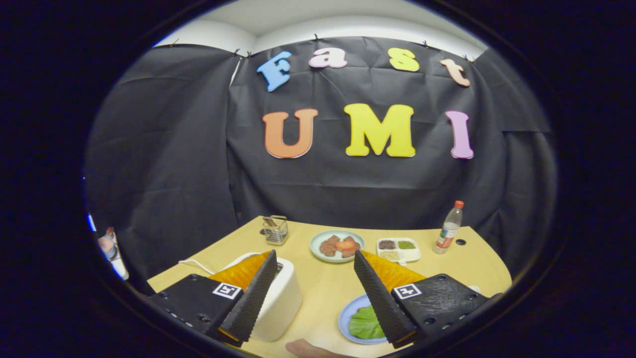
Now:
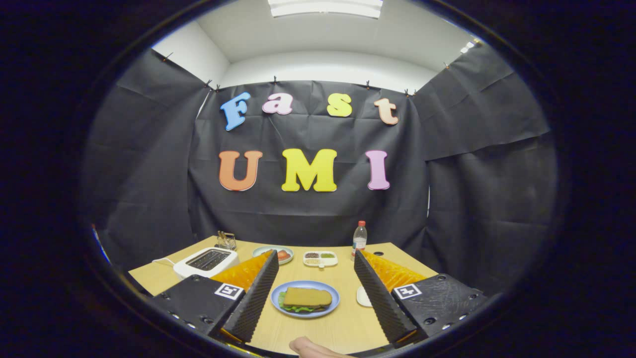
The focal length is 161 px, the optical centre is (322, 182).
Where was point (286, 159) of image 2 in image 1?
[350, 117]
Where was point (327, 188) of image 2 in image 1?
[404, 152]
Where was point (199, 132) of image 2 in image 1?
[235, 98]
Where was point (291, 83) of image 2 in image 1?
[338, 39]
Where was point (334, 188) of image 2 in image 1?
[412, 152]
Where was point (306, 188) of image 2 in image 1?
[377, 152]
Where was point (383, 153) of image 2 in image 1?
[464, 115]
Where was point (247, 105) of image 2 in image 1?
[290, 63]
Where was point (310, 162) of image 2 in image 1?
[381, 119]
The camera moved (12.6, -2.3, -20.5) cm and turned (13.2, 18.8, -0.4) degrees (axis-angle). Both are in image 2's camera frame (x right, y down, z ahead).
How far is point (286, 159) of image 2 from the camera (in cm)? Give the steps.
Same point in image 1: (350, 117)
Lens distortion: too large to triangulate
Depth ~ 100.9 cm
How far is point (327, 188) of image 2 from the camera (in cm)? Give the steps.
Same point in image 1: (404, 152)
Lens distortion: too large to triangulate
Depth ~ 101.5 cm
